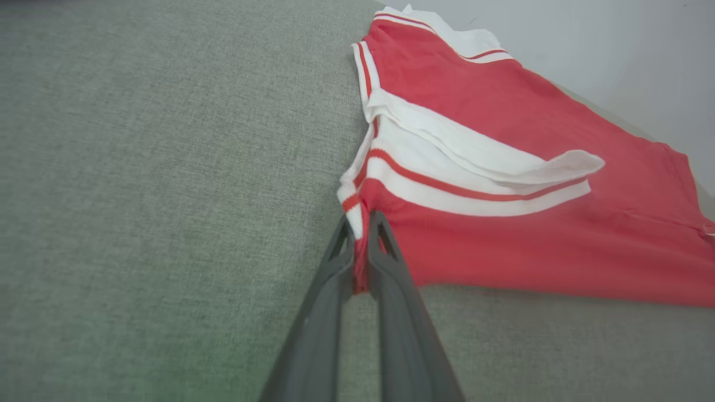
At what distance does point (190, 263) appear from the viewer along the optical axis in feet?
0.344

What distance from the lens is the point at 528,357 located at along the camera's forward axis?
0.446 ft

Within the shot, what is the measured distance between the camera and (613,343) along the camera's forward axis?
159 mm

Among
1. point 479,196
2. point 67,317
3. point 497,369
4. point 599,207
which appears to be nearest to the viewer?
point 67,317

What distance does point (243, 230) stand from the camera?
117 millimetres

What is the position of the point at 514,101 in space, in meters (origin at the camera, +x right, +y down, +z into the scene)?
(0.142, -0.102, 0.244)

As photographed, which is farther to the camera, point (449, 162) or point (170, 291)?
point (449, 162)

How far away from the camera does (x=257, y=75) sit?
16.0 centimetres

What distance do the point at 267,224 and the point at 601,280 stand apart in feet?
0.671

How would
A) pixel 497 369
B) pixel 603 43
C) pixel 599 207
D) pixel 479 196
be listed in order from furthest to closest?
pixel 603 43 > pixel 599 207 > pixel 479 196 > pixel 497 369

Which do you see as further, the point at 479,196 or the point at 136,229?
the point at 479,196

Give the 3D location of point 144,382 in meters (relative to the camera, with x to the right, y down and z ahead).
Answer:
(-0.071, 0.056, 0.086)

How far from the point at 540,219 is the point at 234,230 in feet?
0.563

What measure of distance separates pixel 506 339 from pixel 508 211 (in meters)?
0.069

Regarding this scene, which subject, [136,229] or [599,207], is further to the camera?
[599,207]

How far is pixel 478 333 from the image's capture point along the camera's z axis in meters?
0.132

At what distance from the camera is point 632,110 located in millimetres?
657

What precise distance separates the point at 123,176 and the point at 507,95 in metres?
0.288

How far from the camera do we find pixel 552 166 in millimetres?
164

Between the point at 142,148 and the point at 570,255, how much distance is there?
0.240 meters

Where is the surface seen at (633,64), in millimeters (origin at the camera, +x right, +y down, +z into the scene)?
(613, -334, 570)

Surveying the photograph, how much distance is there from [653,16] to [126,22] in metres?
0.848

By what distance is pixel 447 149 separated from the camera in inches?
6.29
